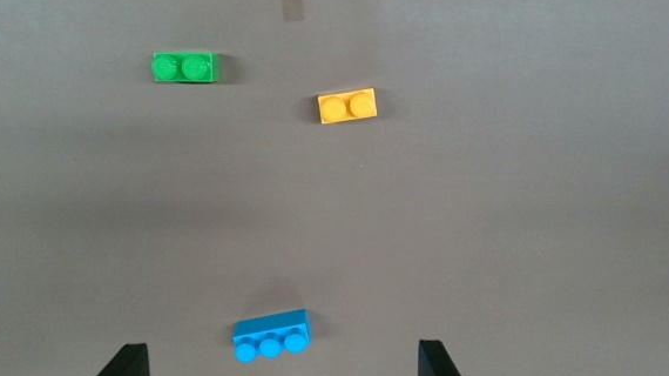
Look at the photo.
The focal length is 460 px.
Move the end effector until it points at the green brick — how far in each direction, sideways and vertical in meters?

0.141 m left; 0.151 m up

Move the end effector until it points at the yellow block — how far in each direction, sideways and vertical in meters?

0.052 m right; 0.112 m up

